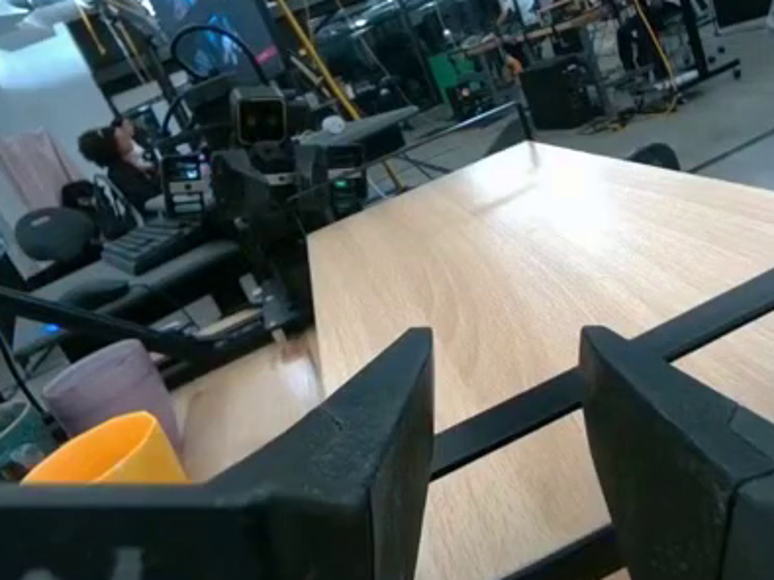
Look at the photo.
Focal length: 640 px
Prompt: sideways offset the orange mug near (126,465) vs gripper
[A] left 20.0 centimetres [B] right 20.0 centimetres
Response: A

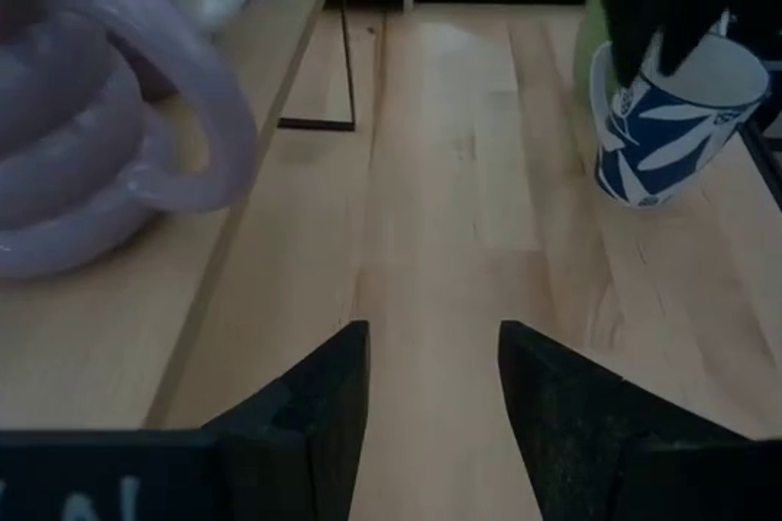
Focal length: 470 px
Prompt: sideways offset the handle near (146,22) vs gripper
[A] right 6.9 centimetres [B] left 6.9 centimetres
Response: B

